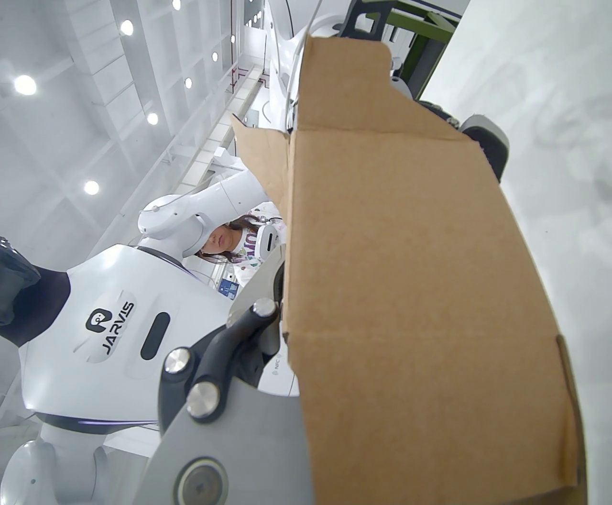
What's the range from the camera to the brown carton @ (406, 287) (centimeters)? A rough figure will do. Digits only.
6
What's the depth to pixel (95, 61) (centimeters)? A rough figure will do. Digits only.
342
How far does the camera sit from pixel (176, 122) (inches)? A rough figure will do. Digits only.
207
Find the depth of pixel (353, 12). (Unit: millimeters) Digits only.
157
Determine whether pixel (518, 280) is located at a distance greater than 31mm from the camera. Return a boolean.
True
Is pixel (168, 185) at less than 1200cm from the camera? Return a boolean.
True
